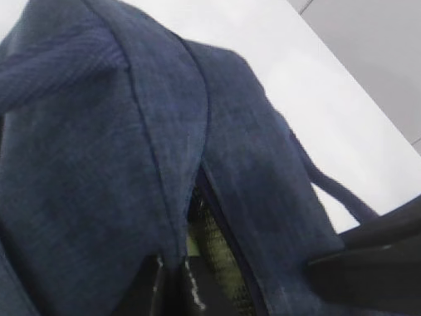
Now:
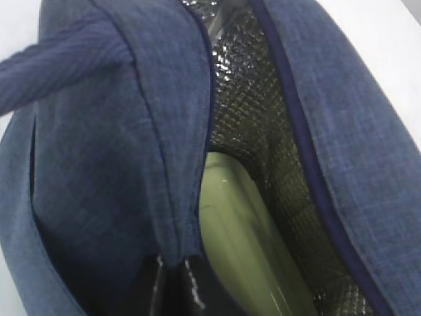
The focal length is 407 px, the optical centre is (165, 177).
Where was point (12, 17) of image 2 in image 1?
out of view
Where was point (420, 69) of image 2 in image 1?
[332, 97]
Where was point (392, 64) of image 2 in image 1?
[306, 94]
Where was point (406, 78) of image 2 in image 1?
[320, 106]
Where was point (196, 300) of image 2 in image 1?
on the gripper
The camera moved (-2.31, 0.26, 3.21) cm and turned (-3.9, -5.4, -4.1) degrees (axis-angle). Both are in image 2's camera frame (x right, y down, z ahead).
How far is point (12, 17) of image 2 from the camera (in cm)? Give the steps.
Same point in image 1: out of view, so can't triangulate
Depth by eye: about 32.3 cm
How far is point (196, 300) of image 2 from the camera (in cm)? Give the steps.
Same point in image 1: it moves with the camera, so can't triangulate
Depth by eye: about 8.5 cm
